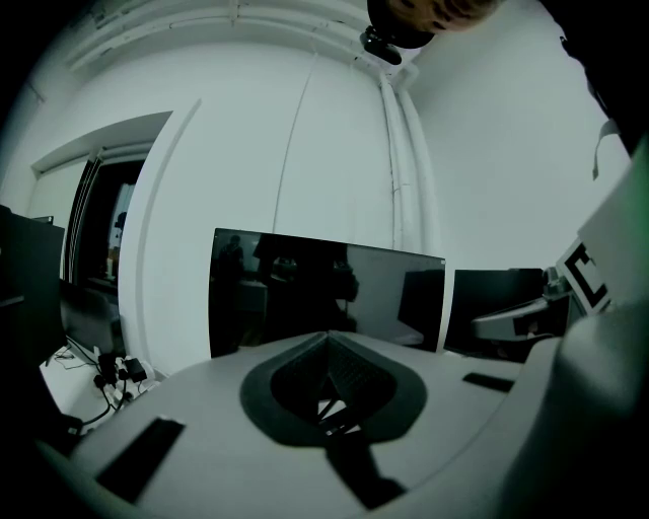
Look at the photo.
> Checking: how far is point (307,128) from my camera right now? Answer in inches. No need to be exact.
The depth of point (307,128) is 21 inches.
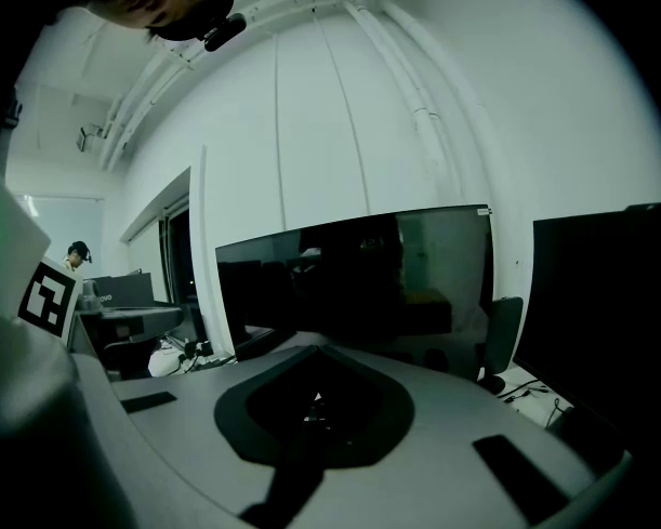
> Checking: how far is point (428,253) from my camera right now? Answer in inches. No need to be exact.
The depth of point (428,253) is 10 inches.
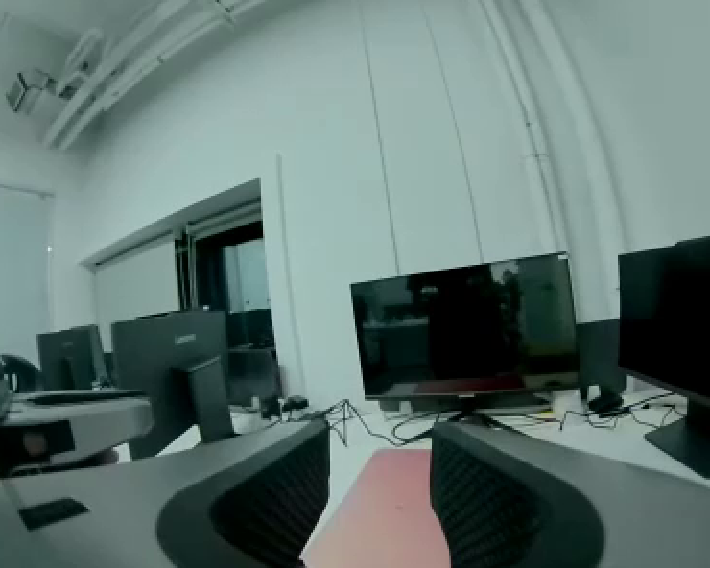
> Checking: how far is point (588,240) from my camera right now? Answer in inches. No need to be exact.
The depth of point (588,240) is 31 inches.
